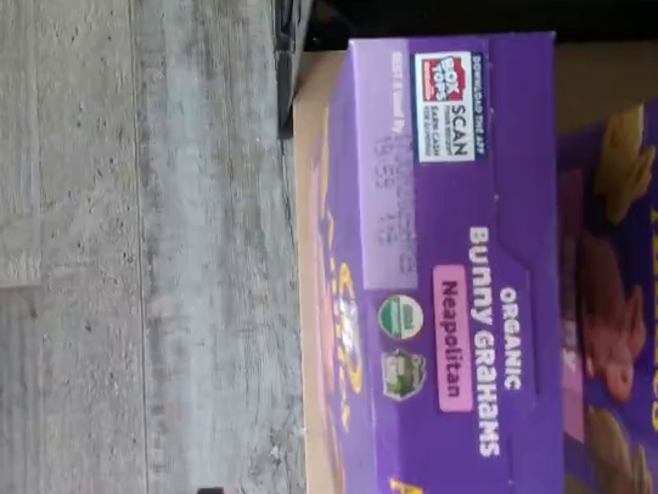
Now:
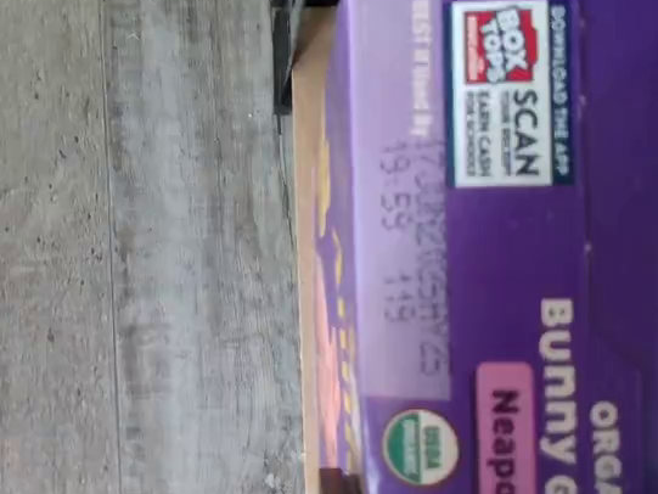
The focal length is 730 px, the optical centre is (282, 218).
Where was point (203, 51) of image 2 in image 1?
[218, 87]
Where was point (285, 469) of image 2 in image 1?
[288, 442]
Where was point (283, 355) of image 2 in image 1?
[286, 343]
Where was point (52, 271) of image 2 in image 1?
[90, 272]
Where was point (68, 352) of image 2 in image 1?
[103, 340]
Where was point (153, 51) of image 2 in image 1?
[176, 87]
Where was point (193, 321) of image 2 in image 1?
[209, 314]
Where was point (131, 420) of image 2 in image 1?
[156, 399]
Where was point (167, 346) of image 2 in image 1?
[187, 335]
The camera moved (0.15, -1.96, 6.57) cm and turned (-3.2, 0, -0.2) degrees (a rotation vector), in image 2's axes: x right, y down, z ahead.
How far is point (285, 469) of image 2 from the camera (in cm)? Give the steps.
Match in image 1: (288, 442)
Lens distortion: small
With the camera's turn undone = (288, 442) rotated by (3.2, 0, 0.2) degrees = (287, 398)
Shift in y = 398 - 469 = -71 px
Pixels from centre = 398 - 218 = 180 px
Depth = (focal length × move down - pixels from centre × move ahead) / shift = (730 × (-1.96) - 180 × 6.57) / (-71) = (-1430.8 - 1182.6) / (-71) = -2613.4 / (-71) = 36.8 cm
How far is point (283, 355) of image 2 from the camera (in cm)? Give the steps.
Match in image 1: (286, 343)
Lens distortion: small
With the camera's turn undone = (286, 343) rotated by (3.2, 0, 0.2) degrees = (286, 301)
Shift in y = 301 - 355 = -54 px
Pixels from centre = 301 - 218 = 83 px
Depth = (focal length × move down - pixels from centre × move ahead) / shift = (730 × (-1.96) - 83 × 6.57) / (-54) = (-1430.8 - 545.31) / (-54) = -1976.11 / (-54) = 36.6 cm
